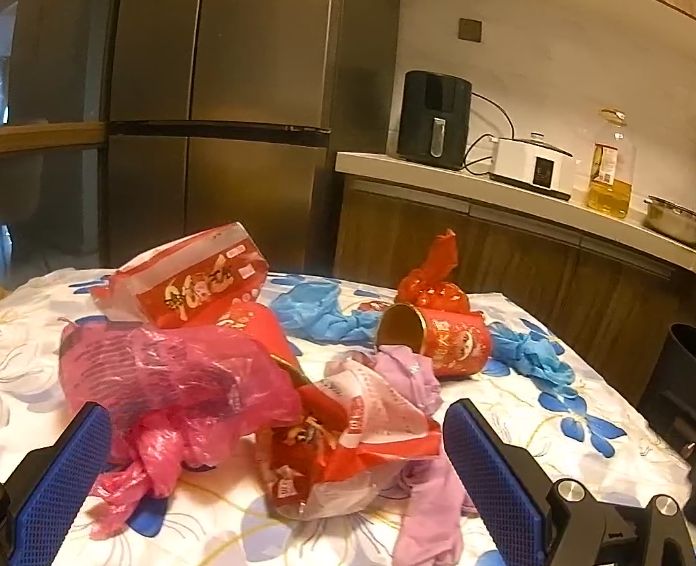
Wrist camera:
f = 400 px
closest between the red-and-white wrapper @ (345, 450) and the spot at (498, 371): The red-and-white wrapper @ (345, 450)
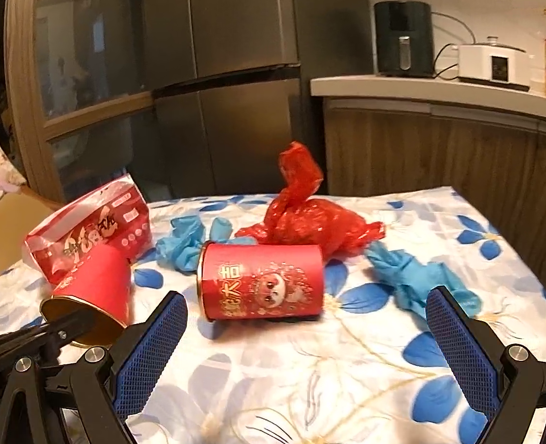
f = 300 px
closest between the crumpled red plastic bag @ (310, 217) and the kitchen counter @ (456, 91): The crumpled red plastic bag
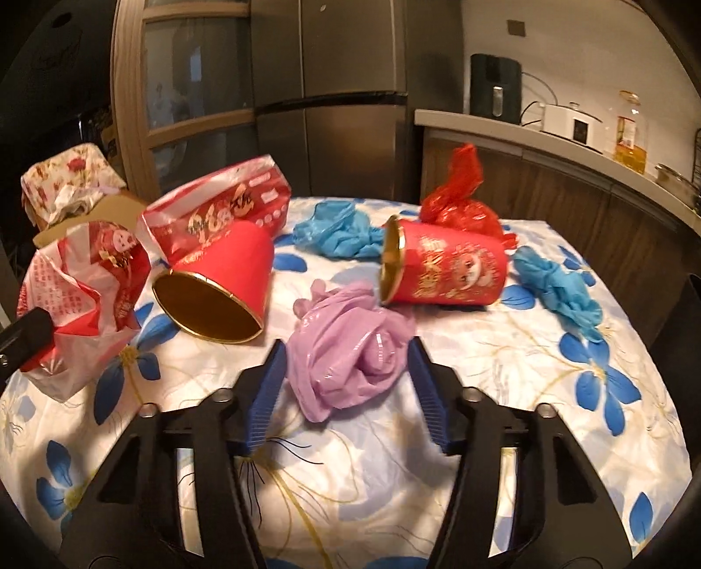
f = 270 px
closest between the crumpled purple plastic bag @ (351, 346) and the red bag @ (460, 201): The crumpled purple plastic bag
